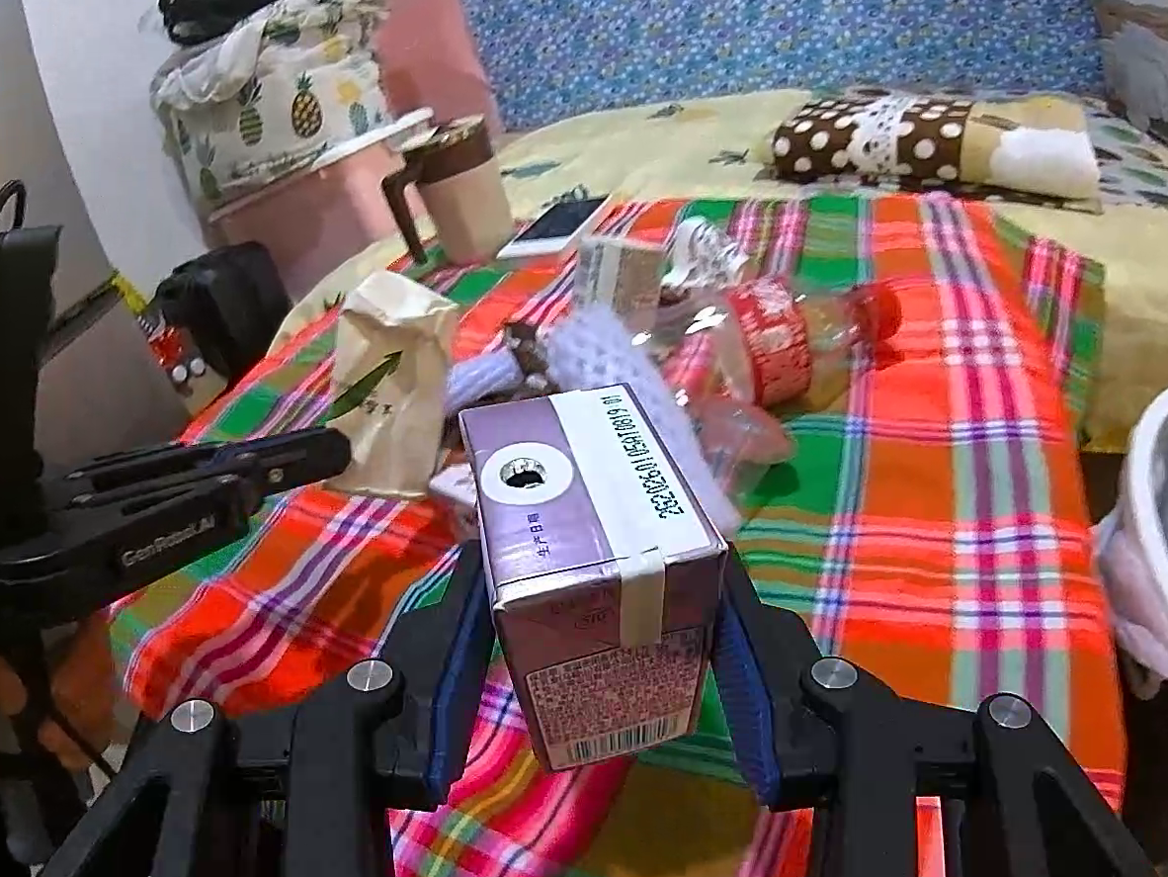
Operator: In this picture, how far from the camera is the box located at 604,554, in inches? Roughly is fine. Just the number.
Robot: 3
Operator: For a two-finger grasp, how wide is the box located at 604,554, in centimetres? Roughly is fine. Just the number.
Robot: 4
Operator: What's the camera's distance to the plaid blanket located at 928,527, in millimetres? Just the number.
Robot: 209
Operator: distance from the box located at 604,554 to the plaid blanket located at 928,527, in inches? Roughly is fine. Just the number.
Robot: 7
